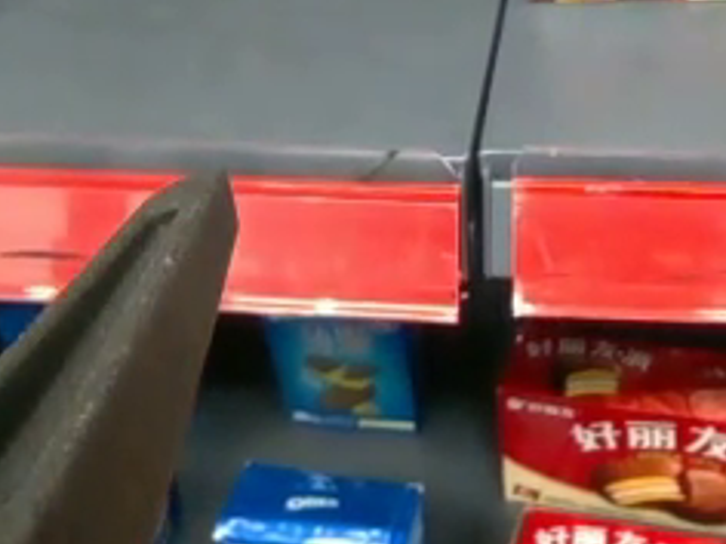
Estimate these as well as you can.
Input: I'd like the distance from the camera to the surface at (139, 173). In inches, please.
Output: I'd say 11.7 in.
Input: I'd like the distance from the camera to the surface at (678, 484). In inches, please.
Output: Its depth is about 23.1 in.
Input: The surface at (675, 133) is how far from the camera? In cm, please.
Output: Depth: 26.7 cm.
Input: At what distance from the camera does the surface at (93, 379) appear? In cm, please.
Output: Its depth is about 9.2 cm.
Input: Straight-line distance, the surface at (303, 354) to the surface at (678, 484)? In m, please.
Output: About 0.257 m apart.
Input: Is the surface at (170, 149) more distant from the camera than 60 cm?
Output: no
